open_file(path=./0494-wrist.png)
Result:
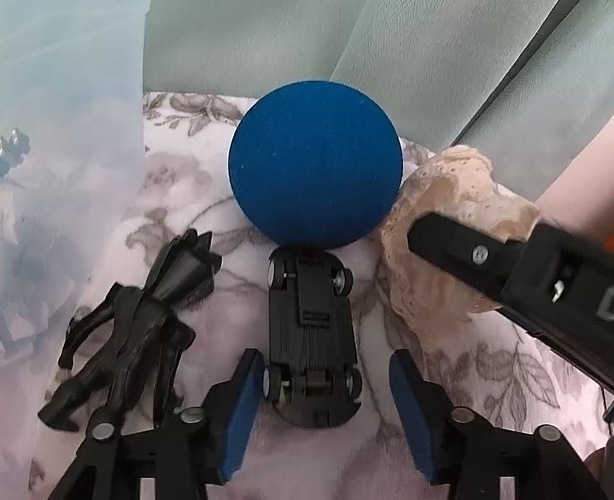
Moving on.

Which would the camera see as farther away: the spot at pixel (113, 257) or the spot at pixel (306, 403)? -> the spot at pixel (113, 257)
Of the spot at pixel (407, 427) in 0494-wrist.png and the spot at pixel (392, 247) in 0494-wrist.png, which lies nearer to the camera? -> the spot at pixel (407, 427) in 0494-wrist.png
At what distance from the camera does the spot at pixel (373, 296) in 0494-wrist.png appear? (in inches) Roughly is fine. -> 6 inches
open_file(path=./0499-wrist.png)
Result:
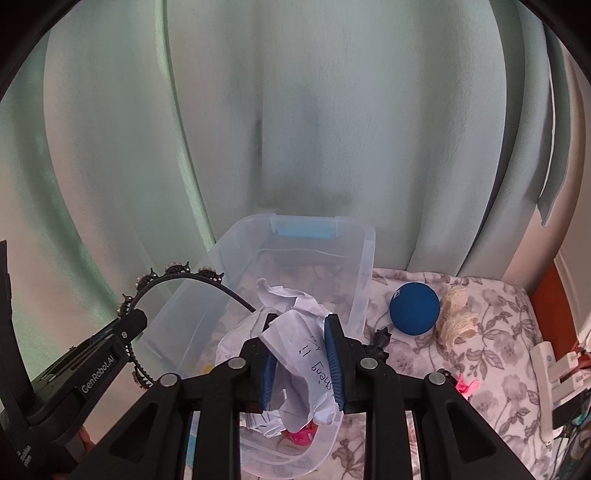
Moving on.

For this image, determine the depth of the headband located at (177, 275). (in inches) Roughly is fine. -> 7 inches
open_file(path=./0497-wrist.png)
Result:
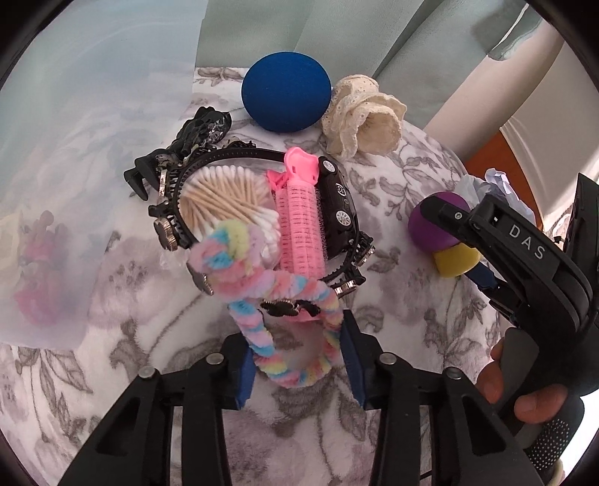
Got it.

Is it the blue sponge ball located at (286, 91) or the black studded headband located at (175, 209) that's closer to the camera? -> the black studded headband
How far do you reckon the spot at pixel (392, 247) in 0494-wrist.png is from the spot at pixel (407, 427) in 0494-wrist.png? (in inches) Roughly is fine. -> 4 inches
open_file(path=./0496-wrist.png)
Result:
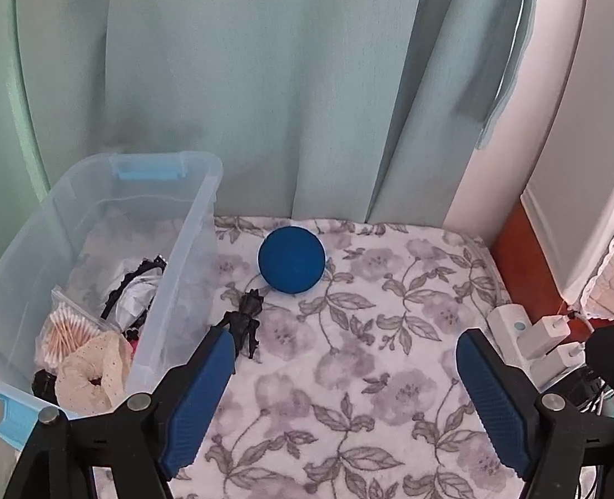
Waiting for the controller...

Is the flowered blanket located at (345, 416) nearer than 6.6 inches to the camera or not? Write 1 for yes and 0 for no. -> 0
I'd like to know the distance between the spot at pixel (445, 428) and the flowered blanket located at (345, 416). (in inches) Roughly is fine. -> 4 inches
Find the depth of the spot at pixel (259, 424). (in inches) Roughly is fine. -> 11 inches
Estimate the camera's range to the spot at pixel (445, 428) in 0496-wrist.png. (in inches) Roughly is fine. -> 11 inches
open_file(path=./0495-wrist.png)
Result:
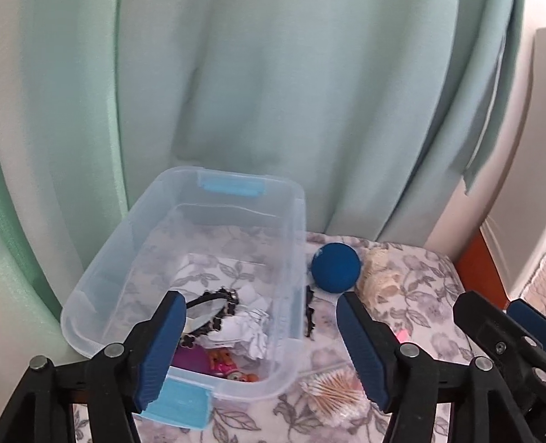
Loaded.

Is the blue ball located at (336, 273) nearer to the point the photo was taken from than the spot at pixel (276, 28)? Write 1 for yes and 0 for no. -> 0
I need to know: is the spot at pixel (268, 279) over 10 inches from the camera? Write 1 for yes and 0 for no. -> 1
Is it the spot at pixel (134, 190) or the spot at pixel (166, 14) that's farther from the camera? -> the spot at pixel (134, 190)
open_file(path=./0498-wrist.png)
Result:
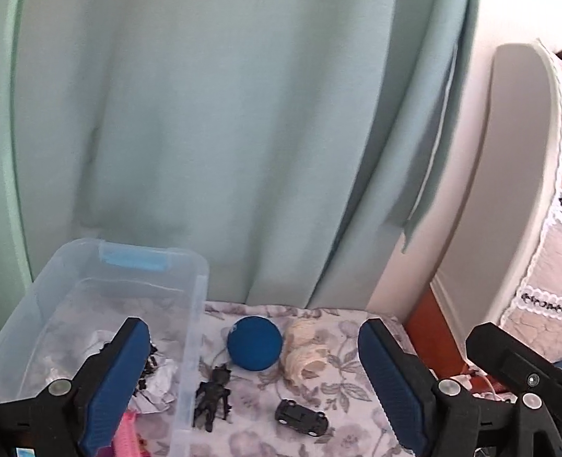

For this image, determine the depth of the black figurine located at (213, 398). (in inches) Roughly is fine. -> 14 inches
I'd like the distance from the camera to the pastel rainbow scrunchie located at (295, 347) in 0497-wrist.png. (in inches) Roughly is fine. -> 5 inches
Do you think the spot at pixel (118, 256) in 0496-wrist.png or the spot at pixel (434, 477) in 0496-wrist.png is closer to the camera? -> the spot at pixel (434, 477) in 0496-wrist.png
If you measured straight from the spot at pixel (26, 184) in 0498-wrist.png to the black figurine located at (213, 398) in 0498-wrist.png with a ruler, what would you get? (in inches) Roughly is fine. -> 15 inches
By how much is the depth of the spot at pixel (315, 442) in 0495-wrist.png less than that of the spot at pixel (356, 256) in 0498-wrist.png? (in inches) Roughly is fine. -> 10 inches
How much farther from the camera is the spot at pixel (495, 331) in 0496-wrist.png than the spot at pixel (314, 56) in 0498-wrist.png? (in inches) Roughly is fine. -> 2 inches
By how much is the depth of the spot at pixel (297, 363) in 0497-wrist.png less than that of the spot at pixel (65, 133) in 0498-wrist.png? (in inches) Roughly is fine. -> 8 inches
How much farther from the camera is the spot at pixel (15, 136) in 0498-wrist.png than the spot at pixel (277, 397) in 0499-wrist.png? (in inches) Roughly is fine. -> 7 inches
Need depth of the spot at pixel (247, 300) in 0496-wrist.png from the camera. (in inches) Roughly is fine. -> 15 inches
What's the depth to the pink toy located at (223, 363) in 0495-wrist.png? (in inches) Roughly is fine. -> 11 inches
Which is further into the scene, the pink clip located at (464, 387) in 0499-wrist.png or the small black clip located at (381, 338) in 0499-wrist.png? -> the small black clip
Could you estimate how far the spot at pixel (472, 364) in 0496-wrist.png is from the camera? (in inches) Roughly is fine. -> 4 inches
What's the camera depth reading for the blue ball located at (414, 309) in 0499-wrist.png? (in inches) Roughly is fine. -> 11 inches
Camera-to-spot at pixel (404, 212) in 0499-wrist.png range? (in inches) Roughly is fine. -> 13 inches
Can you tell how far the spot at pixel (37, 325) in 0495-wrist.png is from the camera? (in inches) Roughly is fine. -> 10 inches
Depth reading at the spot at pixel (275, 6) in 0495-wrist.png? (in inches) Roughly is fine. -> 10 inches
